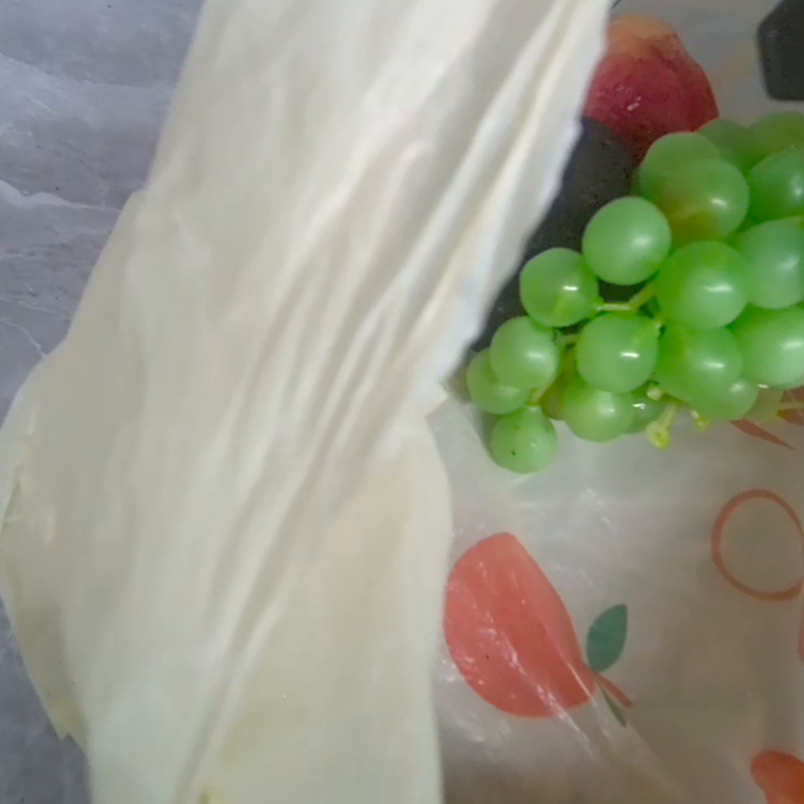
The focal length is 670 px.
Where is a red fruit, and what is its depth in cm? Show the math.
Pixel: (509, 624)
Edge pixels: (454, 661), (565, 606)
Span in the image = sqrt((565 - 454)**2 + (661 - 606)**2) = 124 px
Real span ~ 3.5 cm
Distance from the camera = focal length * real span / span in the image = 670 * 3.5 / 124 = 18.9 cm
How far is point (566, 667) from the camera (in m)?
0.179
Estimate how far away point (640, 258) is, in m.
0.155
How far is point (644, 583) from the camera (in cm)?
19.0
